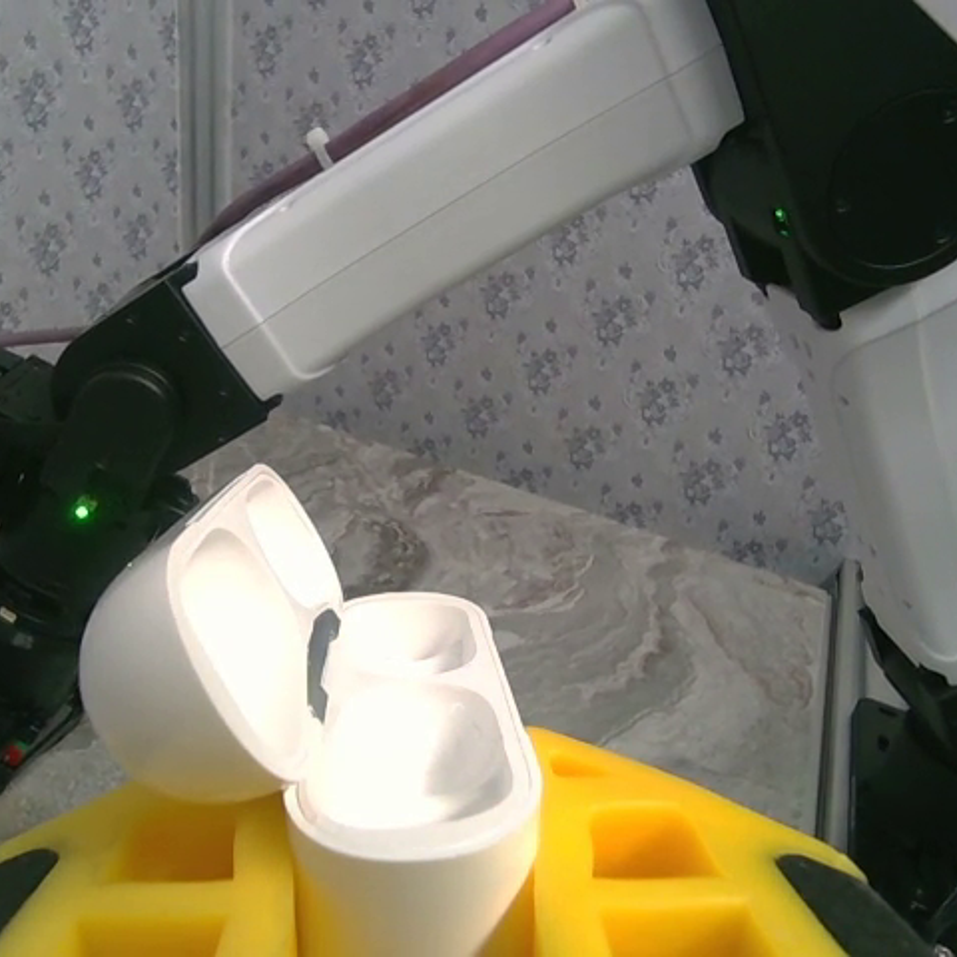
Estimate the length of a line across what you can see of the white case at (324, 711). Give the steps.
Actual size ≈ 3.9 cm
Endpoints: (160, 542), (510, 904)
Apparent size = √((510 - 160)² + (904 - 542)²) = 504 px
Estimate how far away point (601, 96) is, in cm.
23.7
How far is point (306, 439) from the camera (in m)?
0.809
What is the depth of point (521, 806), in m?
0.060
